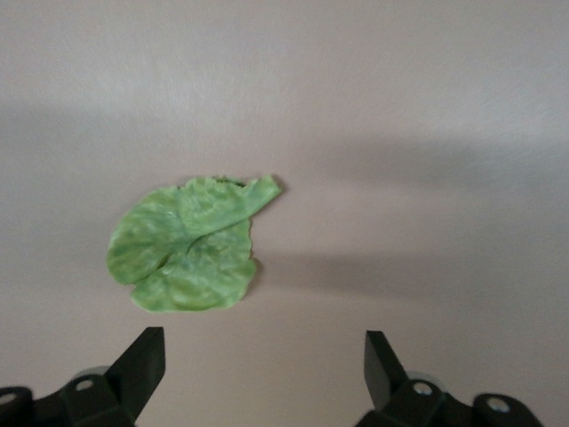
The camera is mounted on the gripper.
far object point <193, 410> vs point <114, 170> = point <193, 410>
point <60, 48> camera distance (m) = 0.232
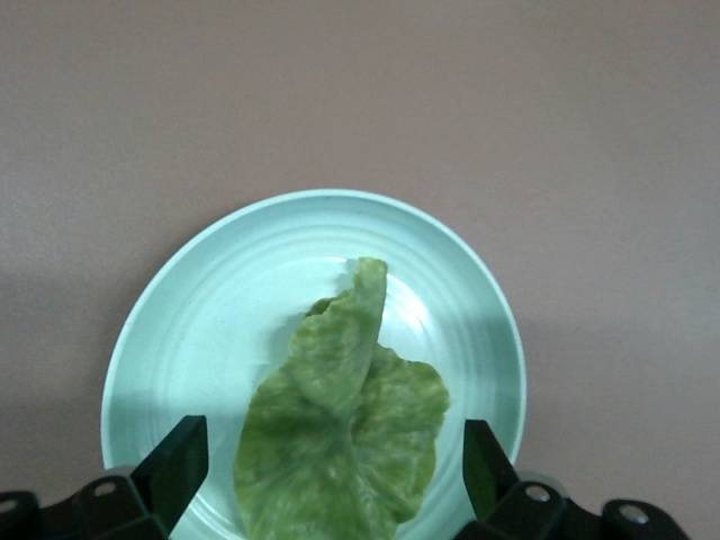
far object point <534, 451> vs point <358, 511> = point <534, 451>
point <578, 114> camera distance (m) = 0.279
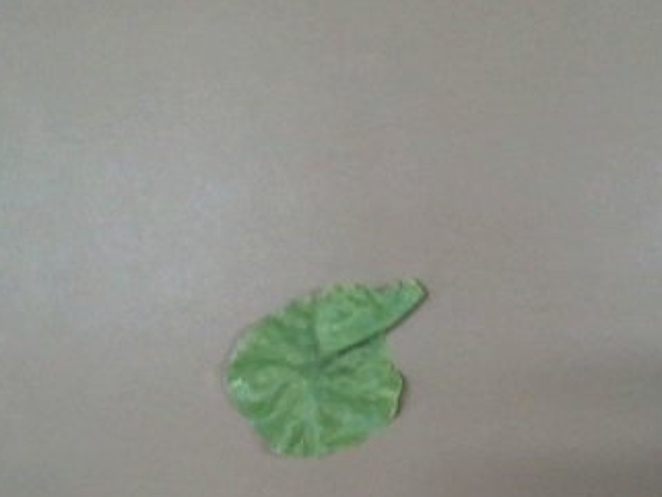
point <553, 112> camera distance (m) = 0.530
